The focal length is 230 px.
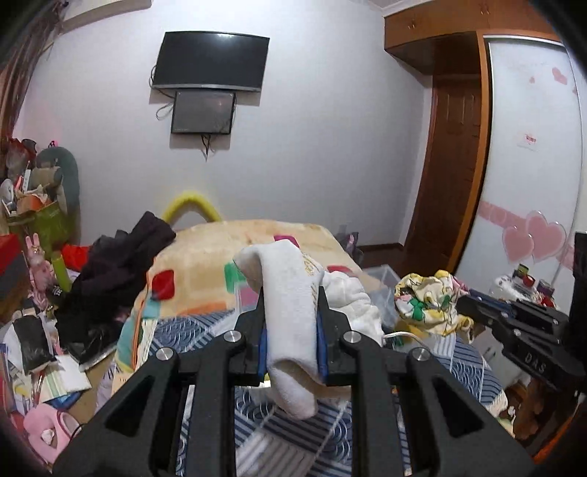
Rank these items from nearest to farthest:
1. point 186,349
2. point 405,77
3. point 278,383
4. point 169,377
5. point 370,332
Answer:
point 169,377 → point 278,383 → point 370,332 → point 186,349 → point 405,77

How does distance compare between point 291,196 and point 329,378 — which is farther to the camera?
point 291,196

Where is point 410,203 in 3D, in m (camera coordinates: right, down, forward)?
(1.270, -0.381, 2.215)

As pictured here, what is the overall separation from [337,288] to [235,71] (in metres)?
1.538

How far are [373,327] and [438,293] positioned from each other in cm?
10.0

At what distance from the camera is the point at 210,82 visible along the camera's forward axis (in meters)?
1.098

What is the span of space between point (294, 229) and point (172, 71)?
1258 millimetres

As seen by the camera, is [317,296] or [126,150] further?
[126,150]

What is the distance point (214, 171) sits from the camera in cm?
142.5

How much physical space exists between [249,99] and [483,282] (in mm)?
1878

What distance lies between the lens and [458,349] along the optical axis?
0.905 feet

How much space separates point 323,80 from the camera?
1.400 meters

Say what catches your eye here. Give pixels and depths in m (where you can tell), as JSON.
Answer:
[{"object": "wardrobe door", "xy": [532, 183]}, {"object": "white drawstring pouch", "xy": [293, 294], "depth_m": 0.100}]

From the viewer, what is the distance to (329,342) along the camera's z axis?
77 millimetres

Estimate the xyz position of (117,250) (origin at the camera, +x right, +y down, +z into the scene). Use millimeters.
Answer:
(-656, 46, 656)

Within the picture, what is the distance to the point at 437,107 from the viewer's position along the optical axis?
1.666m

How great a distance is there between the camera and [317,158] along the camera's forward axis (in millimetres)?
1665

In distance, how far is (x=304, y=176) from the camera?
1.695m
